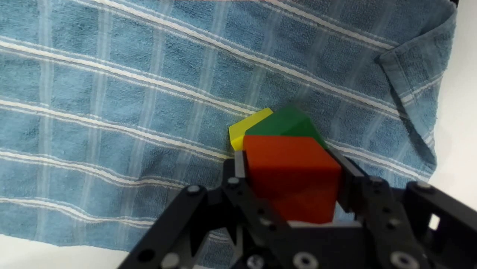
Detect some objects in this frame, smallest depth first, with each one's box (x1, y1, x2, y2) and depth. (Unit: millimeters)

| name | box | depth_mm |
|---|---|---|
| yellow block | [229, 108, 273, 151] | 256 |
| blue striped towel | [0, 0, 456, 251] | 261 |

